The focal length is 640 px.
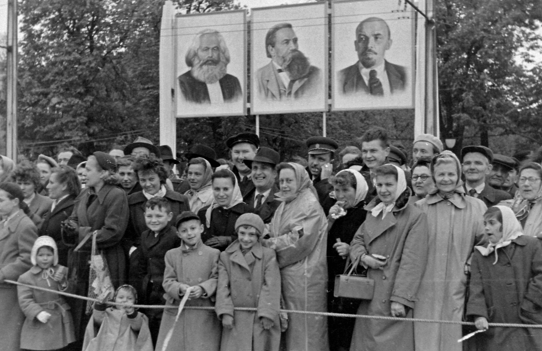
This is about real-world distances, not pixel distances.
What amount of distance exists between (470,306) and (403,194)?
93 cm

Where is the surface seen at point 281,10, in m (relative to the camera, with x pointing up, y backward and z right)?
(3.68, -14.20, 0.24)

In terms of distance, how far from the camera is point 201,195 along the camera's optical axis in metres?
6.08

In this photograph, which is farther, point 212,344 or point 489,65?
point 489,65

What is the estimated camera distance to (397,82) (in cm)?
1341

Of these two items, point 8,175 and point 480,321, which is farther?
point 8,175

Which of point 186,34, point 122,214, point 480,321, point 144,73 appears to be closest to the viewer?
point 480,321

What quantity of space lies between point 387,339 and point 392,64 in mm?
9705

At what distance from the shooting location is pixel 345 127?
19071 millimetres

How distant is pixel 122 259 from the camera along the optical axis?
5472 mm

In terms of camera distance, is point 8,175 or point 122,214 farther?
point 8,175

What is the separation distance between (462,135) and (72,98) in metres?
13.5

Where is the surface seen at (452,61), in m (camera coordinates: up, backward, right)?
(3.05, -17.11, 4.87)

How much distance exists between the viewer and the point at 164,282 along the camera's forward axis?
4.92 metres

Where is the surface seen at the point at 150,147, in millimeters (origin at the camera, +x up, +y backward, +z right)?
(281, -6442, -1216)

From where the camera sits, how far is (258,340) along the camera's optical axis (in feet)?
15.7

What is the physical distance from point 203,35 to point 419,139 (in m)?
9.88

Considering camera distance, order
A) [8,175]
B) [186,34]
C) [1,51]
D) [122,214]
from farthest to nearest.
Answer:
[186,34] → [1,51] → [8,175] → [122,214]

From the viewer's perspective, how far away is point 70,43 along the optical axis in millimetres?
22851

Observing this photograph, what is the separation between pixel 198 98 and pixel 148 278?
400 inches

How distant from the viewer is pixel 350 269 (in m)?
4.85

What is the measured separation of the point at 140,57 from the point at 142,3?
1.83 meters

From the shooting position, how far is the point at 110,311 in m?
5.24
